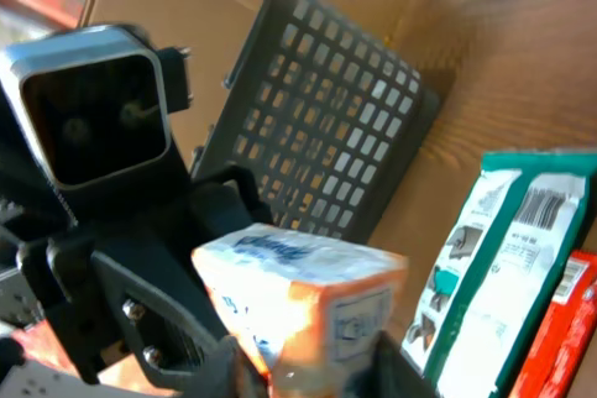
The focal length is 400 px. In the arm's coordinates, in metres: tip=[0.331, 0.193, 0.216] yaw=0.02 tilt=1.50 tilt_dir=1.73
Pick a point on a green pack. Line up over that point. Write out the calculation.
Green pack: pixel (504, 254)
Spot straight below the gripper: right of the picture
Offset right in the picture ≈ -0.032 m
Offset up in the picture ≈ 0.200 m
Picture right, in the arm's axes = (cos(yaw), sin(yaw)) = (cos(0.02), sin(0.02)) = (1.000, 0.020)
Picture up, in the arm's axes = (-sin(yaw), cos(yaw)) = (-0.020, 1.000)
Move = offset right × picture right + offset up × picture up = -0.032 × (1.000, 0.020) + 0.200 × (-0.020, 1.000) = (-0.036, 0.199) m
Goal = tip + move = (0.331, 0.193) + (-0.036, 0.199) = (0.295, 0.392) m
Length of the move = √((-0.036)² + 0.199²) = 0.202 m
Lined up before moving (within 0.02 m)? 0.202 ≥ 0.02, so no
